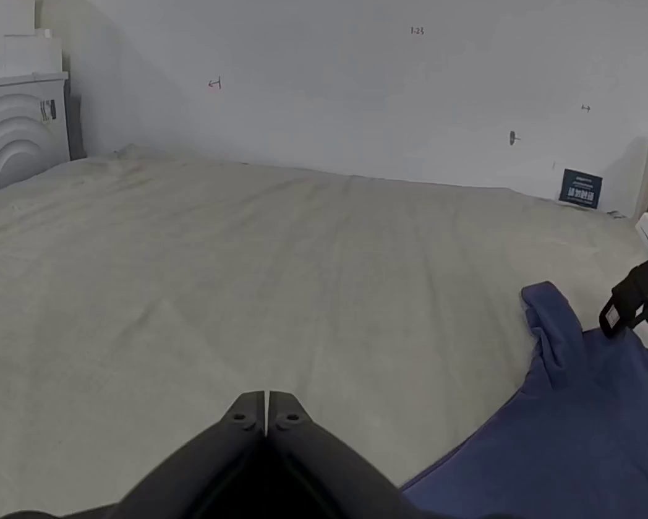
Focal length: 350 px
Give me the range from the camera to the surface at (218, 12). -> It's roughly 91.8 centimeters from the lens.
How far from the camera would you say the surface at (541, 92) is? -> I'd say 90.6 centimeters.
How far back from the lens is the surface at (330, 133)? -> The camera is 105.7 centimeters from the surface at (330, 133).
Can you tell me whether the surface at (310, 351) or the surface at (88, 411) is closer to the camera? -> The surface at (88, 411) is nearer the lens.
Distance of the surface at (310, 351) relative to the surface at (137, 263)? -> About 26.1 centimeters, straight-line.
